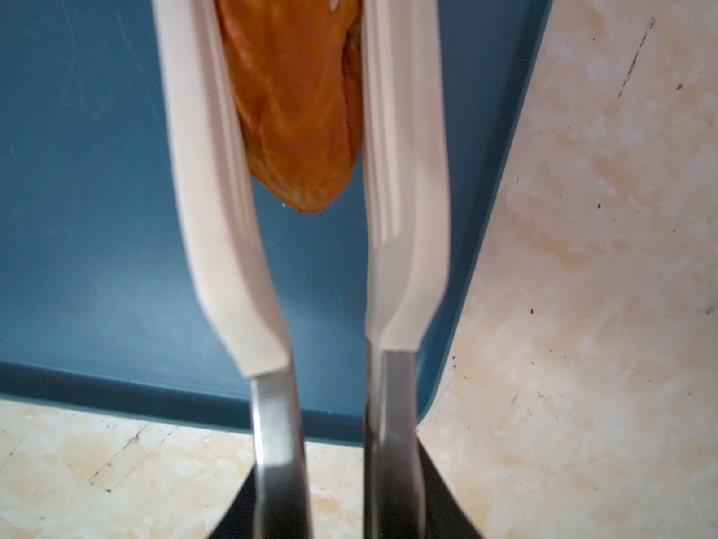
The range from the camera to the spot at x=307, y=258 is 14.9 cm.
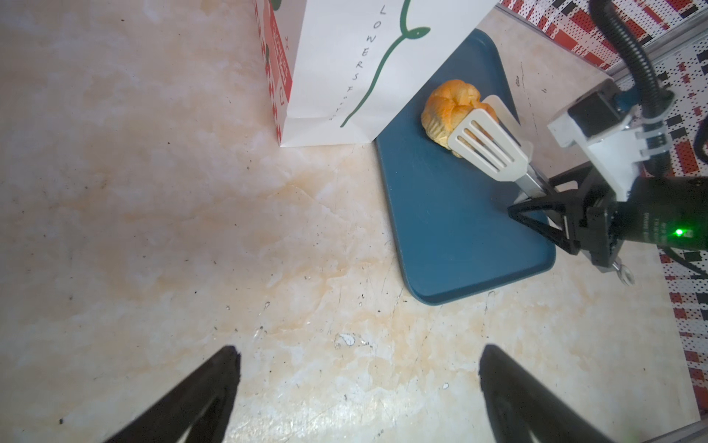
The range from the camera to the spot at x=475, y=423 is 27.8 cm.
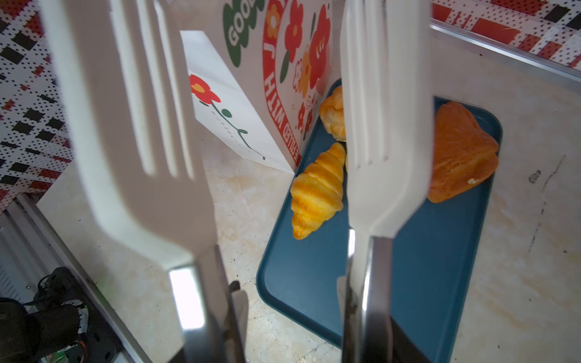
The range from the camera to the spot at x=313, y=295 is 30.3 cm.
